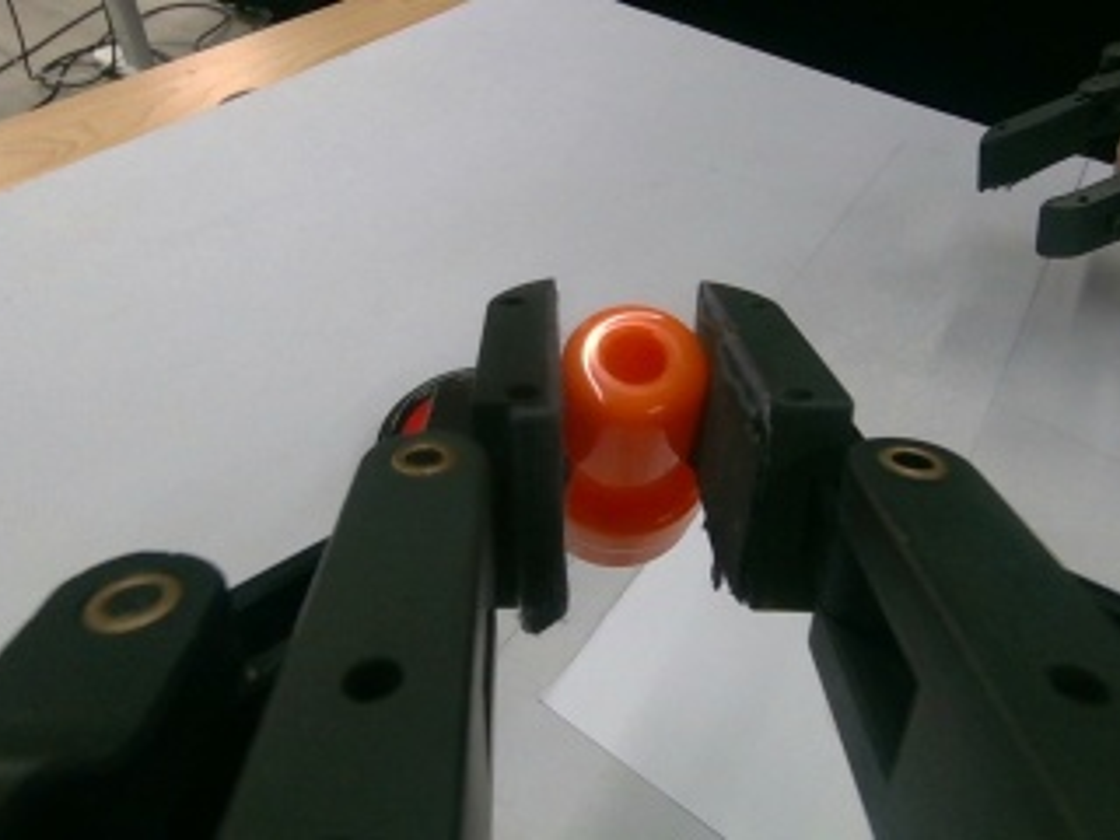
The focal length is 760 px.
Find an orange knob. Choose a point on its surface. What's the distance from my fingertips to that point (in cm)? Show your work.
Where the fingertips would meet: pixel (607, 387), depth ~ 10.8 cm
Orange knob: pixel (631, 351), depth ~ 10.3 cm
Forward = object depth - fingertip depth = 10.3 - 10.8 = -0.5 cm
Right of the fingertips ~ 0.3 cm
Down from the fingertips ~ -0.5 cm
Total distance = sqrt(forward**2 + right**2 + down**2) = sqrt((-0.5)**2 + 0.3**2 + (-0.5)**2) = 0.8 cm
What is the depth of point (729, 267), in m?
0.334
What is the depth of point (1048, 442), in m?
0.279
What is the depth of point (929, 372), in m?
0.299
